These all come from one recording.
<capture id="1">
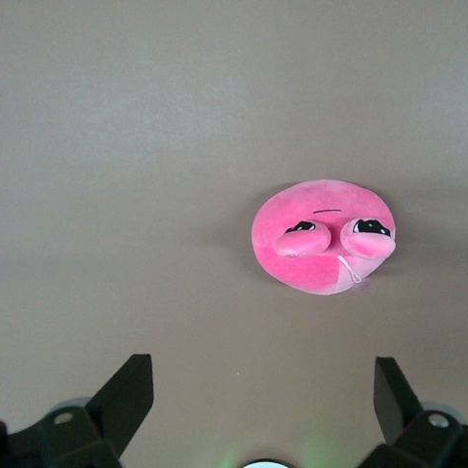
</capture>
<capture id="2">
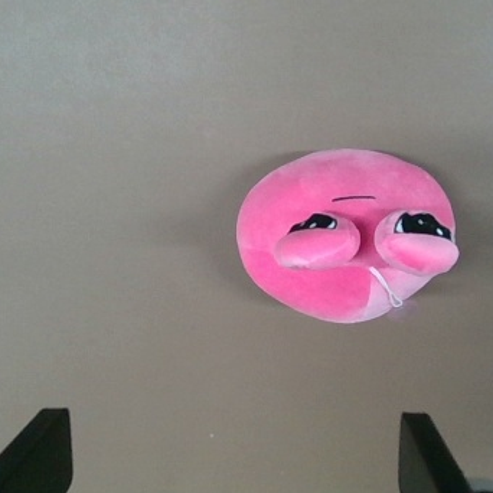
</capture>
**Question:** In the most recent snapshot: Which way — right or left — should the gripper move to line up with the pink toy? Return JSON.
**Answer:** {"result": "right"}

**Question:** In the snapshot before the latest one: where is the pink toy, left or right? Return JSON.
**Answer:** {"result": "right"}

